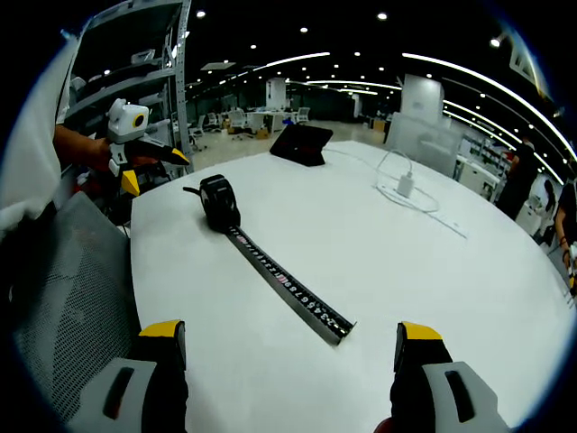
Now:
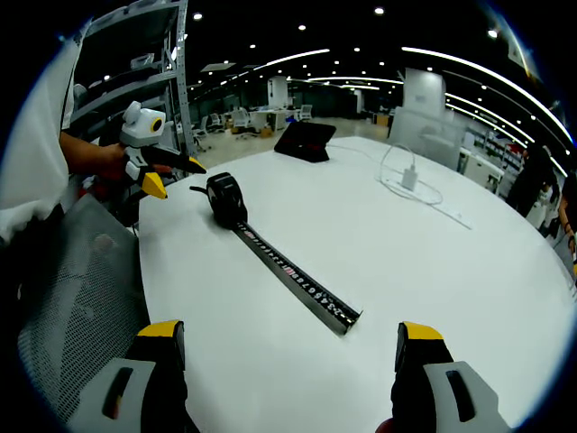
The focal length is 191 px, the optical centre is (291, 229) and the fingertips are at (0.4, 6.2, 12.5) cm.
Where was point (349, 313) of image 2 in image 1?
[342, 324]
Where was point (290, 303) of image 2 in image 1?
[283, 310]
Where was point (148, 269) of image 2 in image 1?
[139, 271]
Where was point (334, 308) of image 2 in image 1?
[328, 318]
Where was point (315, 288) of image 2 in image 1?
[308, 297]
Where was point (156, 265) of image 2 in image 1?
[147, 267]
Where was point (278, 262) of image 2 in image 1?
[270, 270]
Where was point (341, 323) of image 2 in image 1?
[334, 333]
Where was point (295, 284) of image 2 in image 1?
[288, 293]
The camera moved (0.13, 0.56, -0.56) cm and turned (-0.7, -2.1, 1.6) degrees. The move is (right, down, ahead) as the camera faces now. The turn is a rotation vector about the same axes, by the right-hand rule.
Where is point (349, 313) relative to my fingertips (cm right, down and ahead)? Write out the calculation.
In image 1: (342, 324)
Lens distortion: too large to triangulate
Depth ≈ 17.8 cm
Right of the camera ≈ 6.0 cm
Down from the camera ≈ 8.7 cm
From the fingertips = (right, down, depth) - fingertips = (6.0, 8.7, 17.8) - (0.4, 6.2, 12.5) = (5.6, 2.5, 5.3) cm
If I closed now, would that point be between the fingertips? no
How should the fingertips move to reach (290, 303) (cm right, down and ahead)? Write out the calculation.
In image 1: (283, 310)
Lens distortion: small
Without the rotation = (283, 310) rotated by (0.7, 2.1, -1.6) degrees = (292, 307)
Disparity in y = 307 - 303 = 4 px, too small to triangulate
Depth ≈ 20.7 cm
Right of the camera ≈ -0.1 cm
Down from the camera ≈ 8.5 cm
From the fingertips = (right, down, depth) - fingertips = (-0.1, 8.5, 20.7) - (0.4, 6.2, 12.5) = (-0.5, 2.3, 8.2) cm
If I closed now, would that point be between the fingertips? no
